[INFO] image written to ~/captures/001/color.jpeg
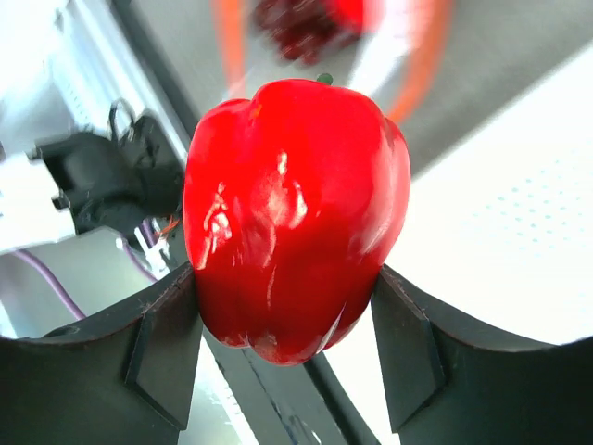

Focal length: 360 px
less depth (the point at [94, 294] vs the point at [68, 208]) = point at [68, 208]
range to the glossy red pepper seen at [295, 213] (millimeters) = 97
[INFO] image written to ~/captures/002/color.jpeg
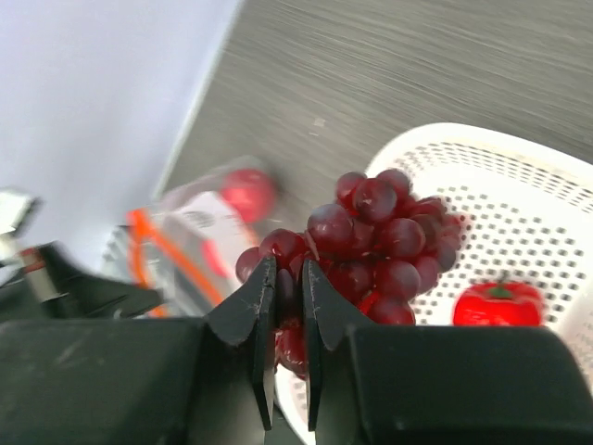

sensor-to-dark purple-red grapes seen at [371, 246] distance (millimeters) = 164
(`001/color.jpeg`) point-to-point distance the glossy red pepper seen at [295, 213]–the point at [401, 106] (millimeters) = 278
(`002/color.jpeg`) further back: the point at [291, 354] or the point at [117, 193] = point at [117, 193]
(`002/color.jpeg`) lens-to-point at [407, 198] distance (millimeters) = 180
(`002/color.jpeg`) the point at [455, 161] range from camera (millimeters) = 374
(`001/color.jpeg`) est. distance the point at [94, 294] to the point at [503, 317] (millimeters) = 522
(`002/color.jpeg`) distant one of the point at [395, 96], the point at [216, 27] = point at [216, 27]
